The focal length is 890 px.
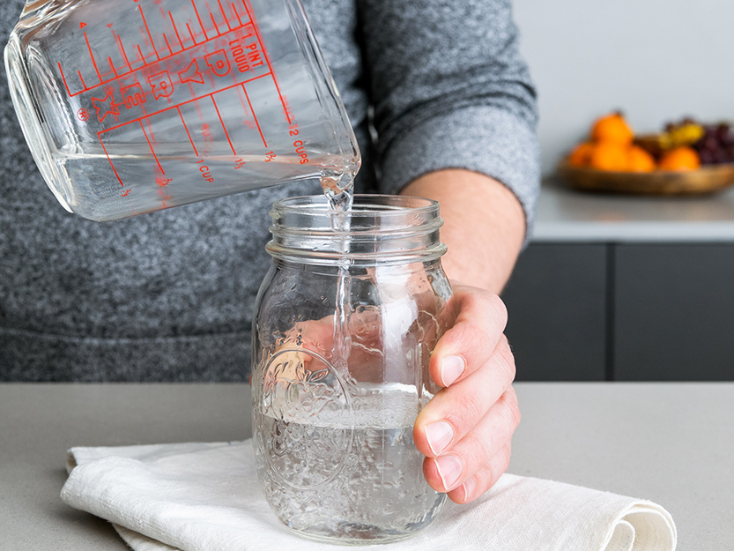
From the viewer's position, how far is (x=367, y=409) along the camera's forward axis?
549 millimetres

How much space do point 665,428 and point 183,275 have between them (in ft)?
1.81

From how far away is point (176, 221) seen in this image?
1.01m

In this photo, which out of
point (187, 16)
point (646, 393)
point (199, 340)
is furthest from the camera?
point (199, 340)

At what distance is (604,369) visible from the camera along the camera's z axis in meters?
1.83

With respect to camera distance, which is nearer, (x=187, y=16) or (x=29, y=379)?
(x=187, y=16)

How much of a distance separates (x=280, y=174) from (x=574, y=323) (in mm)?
1345

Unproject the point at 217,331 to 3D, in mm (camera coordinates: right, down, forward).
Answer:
(-181, 67, 1070)

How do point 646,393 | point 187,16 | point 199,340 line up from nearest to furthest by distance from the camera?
1. point 187,16
2. point 646,393
3. point 199,340

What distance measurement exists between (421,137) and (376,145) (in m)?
0.14

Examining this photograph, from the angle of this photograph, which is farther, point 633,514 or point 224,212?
point 224,212

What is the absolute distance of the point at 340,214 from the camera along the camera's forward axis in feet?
1.78

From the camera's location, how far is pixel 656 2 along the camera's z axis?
232cm

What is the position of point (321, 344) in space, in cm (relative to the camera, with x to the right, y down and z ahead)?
(-3, 4, 56)

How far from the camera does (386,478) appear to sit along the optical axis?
0.54 m

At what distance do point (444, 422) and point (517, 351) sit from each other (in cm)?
133

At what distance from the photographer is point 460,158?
93 centimetres

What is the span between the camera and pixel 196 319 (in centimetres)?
105

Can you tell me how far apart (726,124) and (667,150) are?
0.59 feet

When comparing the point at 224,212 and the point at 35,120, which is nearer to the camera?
the point at 35,120

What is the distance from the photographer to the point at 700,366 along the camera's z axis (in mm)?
1800

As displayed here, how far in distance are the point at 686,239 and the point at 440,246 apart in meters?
1.30

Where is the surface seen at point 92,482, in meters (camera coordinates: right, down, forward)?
(-0.18, 0.14, 0.59)
